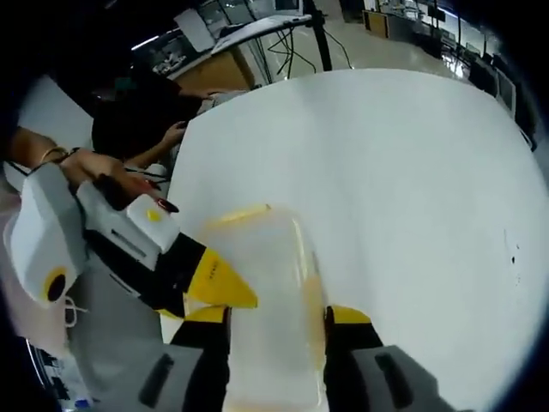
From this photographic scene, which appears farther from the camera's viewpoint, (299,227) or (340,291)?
(299,227)

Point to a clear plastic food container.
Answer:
[265,301]

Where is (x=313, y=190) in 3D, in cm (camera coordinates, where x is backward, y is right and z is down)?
(-21.8, 4.6, -3.6)

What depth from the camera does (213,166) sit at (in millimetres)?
290

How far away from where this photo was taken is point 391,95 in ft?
0.788

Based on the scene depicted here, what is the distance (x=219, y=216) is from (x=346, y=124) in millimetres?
240

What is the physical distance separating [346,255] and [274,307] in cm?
9.8

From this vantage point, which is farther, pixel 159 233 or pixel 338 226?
pixel 338 226

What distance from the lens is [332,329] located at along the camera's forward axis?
0.263 ft

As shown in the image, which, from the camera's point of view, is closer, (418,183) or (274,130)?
(418,183)

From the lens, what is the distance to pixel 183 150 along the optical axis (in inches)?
13.62

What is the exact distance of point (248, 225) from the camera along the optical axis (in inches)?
8.95

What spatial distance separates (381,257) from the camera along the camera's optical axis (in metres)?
0.167

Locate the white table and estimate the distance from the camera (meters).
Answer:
[412, 180], 0.182 meters

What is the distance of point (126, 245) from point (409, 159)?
1.010ft

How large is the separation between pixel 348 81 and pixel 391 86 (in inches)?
3.91

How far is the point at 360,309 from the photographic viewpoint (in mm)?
156

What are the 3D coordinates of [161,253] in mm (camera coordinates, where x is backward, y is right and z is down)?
(-82, -62, 19)

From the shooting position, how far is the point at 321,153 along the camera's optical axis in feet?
0.770
